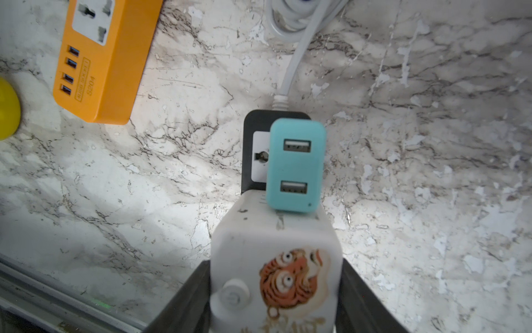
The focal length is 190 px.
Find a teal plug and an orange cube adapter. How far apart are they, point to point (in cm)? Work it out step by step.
Teal plug: pixel (298, 136), depth ≈ 8.3 cm
Orange cube adapter: pixel (109, 28), depth ≈ 14.6 cm
Offset across the image ≈ 16.3 cm
Depth offset = 14.6 - 8.3 = 6.3 cm
Total distance = sqrt(offset across the image^2 + depth offset^2) = sqrt(16.3^2 + 6.3^2) = 17.5 cm
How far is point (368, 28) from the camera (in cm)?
14.4
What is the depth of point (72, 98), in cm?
16.0
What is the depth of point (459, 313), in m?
0.155
